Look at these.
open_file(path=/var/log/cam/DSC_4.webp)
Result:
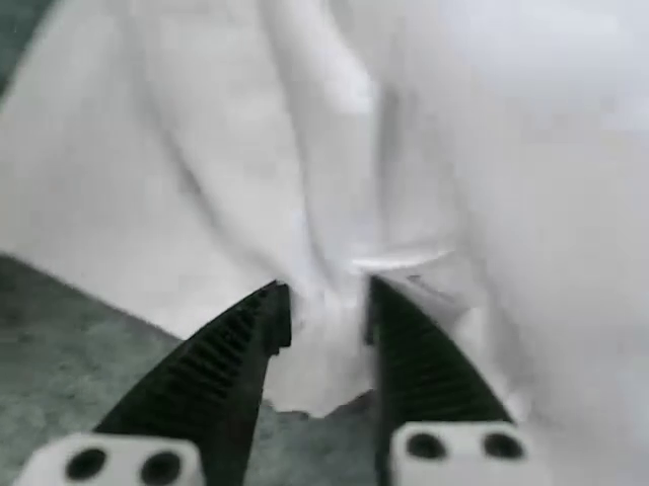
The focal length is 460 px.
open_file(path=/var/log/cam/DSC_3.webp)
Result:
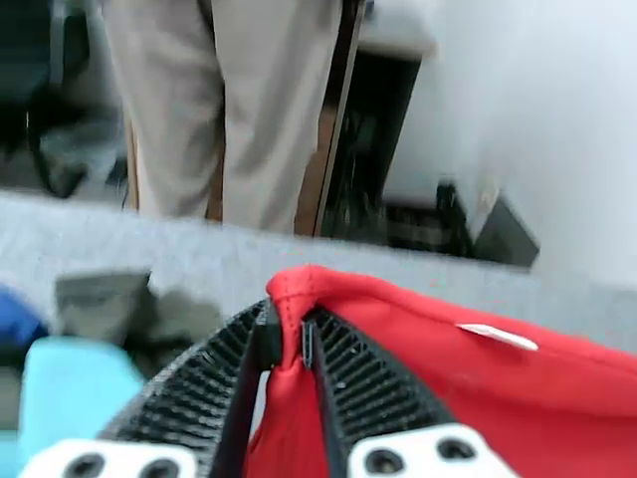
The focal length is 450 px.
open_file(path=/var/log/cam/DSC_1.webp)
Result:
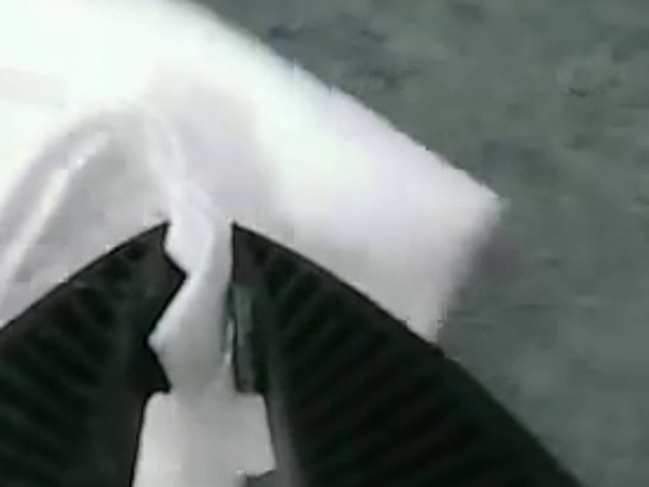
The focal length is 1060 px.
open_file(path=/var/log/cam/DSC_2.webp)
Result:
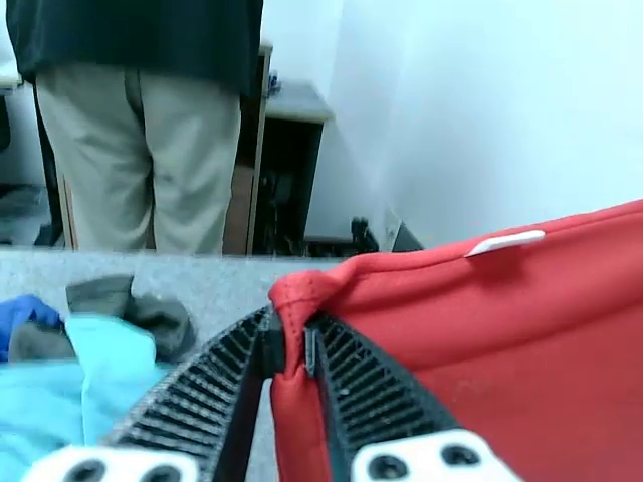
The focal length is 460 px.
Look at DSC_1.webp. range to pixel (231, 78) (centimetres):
14.4
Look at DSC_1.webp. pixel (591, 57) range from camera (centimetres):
18.5
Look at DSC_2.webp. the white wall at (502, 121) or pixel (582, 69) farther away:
white wall at (502, 121)
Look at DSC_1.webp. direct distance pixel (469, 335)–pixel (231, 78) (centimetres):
6.3
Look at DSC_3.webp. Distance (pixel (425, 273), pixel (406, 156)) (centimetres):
99.0
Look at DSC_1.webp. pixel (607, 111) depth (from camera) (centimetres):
18.7
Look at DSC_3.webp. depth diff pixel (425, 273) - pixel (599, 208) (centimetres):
-37.6
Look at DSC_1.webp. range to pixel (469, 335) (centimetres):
17.9
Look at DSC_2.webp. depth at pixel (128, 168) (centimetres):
82.3
